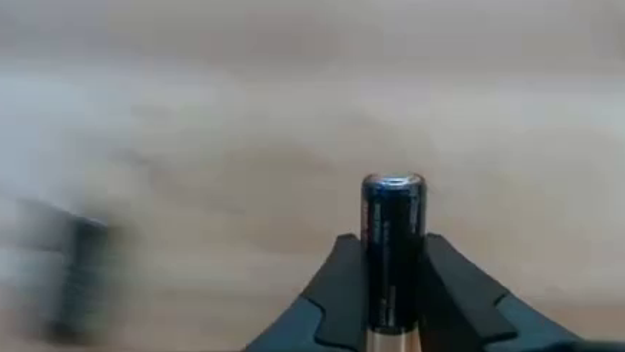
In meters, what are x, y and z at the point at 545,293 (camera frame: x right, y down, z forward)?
(0.069, 0.035, 0.133)

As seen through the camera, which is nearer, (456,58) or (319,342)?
(319,342)

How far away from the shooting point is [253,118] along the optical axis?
0.419 ft

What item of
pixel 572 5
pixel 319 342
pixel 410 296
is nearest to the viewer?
pixel 319 342

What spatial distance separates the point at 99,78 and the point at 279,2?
0.169ft

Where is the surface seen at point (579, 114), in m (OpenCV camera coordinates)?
(0.076, -0.017, 0.127)

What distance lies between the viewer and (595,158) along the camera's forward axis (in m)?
0.128

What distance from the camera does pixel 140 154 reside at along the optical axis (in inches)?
5.08

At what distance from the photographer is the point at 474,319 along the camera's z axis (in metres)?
0.065

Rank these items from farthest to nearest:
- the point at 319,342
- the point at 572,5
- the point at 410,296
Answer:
the point at 572,5 > the point at 410,296 > the point at 319,342

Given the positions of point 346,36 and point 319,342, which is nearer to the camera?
point 319,342

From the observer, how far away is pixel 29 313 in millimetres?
134

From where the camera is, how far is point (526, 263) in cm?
13.2

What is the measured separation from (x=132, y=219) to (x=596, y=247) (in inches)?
5.23

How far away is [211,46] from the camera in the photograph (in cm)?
12.6

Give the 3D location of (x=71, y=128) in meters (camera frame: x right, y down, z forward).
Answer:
(-0.064, -0.013, 0.128)

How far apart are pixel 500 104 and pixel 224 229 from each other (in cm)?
8.4

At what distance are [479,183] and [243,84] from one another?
71 mm

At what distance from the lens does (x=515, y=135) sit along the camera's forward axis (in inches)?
5.03

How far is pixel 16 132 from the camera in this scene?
0.422ft

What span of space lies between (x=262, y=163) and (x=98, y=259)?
0.052 m

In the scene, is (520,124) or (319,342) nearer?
(319,342)

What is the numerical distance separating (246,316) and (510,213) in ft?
0.266
